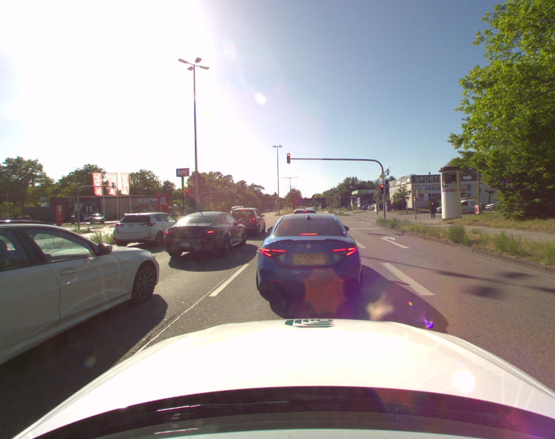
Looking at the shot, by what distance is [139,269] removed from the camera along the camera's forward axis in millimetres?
5064

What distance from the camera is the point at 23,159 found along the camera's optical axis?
284ft

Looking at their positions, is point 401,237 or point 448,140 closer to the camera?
point 401,237

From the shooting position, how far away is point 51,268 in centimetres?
345

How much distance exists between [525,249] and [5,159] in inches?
4337

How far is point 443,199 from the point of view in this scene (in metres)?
21.5

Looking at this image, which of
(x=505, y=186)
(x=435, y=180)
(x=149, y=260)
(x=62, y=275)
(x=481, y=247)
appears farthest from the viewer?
(x=435, y=180)

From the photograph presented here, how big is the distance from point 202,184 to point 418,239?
213 ft

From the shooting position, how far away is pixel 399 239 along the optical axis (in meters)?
13.6

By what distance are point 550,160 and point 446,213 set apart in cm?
995

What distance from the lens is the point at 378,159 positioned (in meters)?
23.9

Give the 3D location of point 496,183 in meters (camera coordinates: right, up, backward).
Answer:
(11.68, 1.87, -14.57)

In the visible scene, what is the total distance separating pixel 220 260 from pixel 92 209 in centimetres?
7400

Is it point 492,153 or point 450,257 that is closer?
point 450,257

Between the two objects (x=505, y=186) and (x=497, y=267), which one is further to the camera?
(x=505, y=186)

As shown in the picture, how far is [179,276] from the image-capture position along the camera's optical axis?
705cm

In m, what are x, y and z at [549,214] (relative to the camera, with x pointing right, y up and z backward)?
(12.98, 0.21, -12.84)

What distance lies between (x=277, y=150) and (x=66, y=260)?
196 feet

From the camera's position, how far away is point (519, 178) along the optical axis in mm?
13606

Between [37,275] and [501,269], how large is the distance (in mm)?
8543

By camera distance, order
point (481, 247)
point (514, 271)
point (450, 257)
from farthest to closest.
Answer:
1. point (481, 247)
2. point (450, 257)
3. point (514, 271)

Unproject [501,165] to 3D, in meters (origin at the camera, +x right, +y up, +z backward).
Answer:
(11.73, 2.78, -14.23)

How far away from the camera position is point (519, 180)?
13733 millimetres
